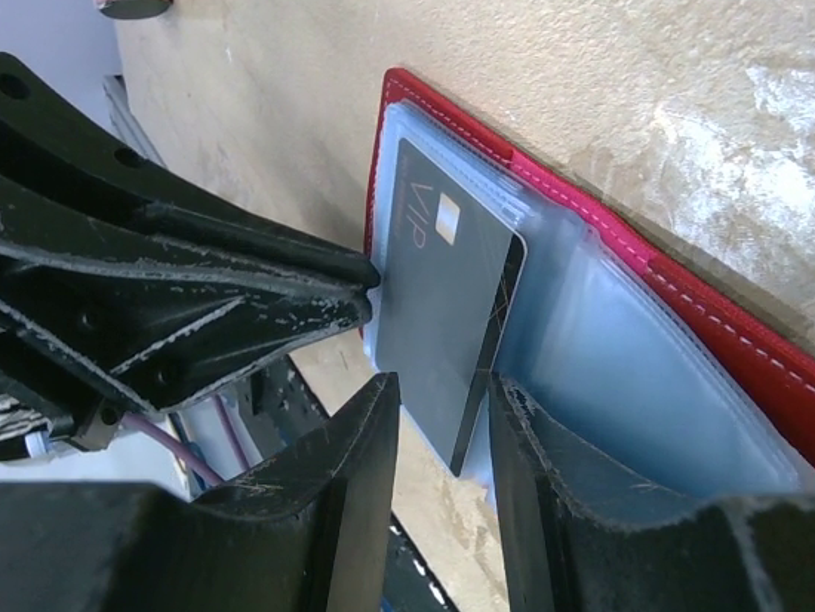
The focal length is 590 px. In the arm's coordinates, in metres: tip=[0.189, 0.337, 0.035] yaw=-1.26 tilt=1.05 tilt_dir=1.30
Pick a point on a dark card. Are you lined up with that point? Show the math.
Dark card: pixel (455, 258)
Spot straight below the gripper: (465, 377)
Error right in the picture ≈ -0.002 m
Error up in the picture ≈ 0.032 m
Picture right, in the arm's axes = (cos(yaw), sin(yaw)) = (cos(-1.26), sin(-1.26)) = (0.306, -0.952)
Picture up, in the arm's axes = (-sin(yaw), cos(yaw)) = (0.952, 0.306)
Move = error right × picture right + error up × picture up = -0.002 × (0.306, -0.952) + 0.032 × (0.952, 0.306) = (0.030, 0.012) m
Goal = tip + move = (0.189, 0.337) + (0.030, 0.012) = (0.219, 0.349) m
Length of the move = √(0.030² + 0.012²) = 0.032 m
Lined up (within 0.02 m)? 0.032 ≥ 0.02, so no
